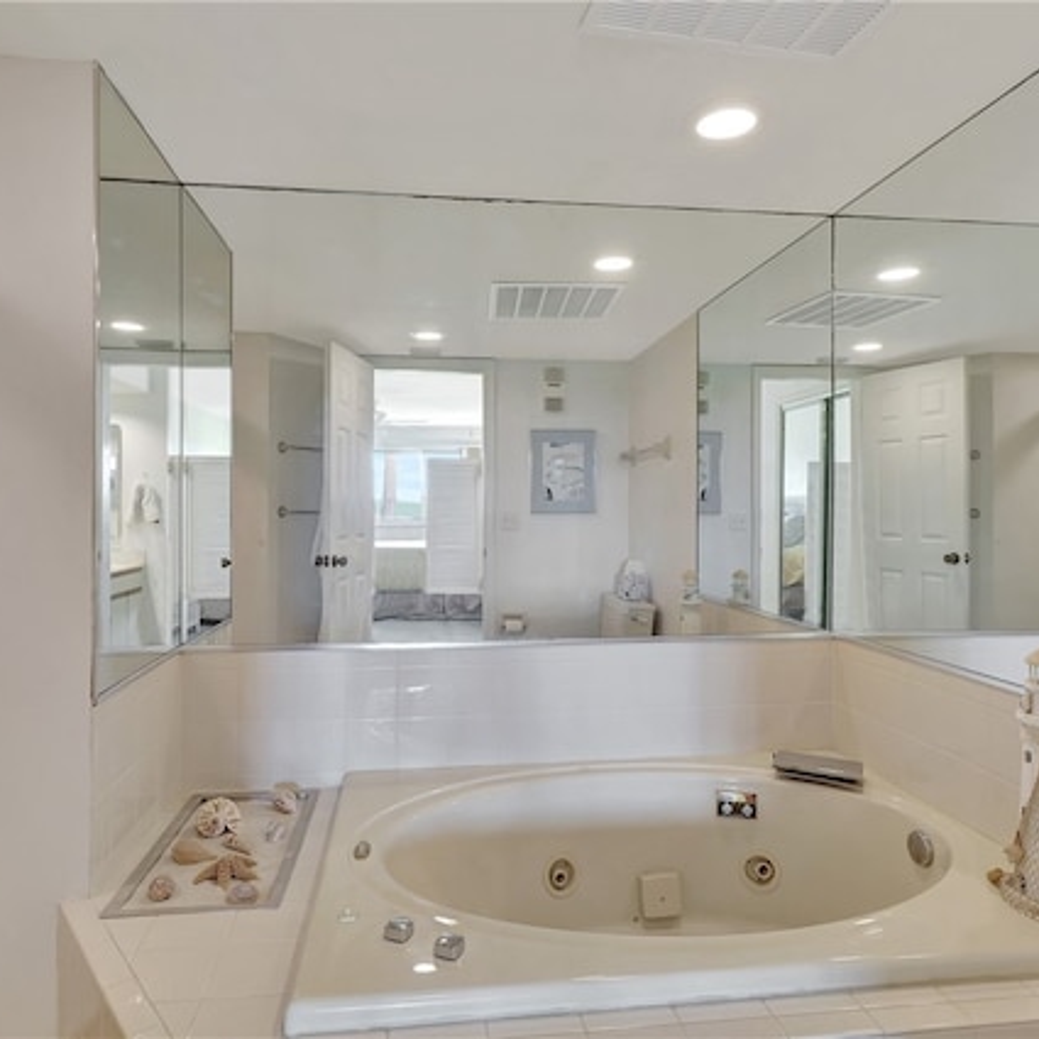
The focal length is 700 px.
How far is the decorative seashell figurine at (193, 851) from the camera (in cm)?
147.7
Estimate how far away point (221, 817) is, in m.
1.610
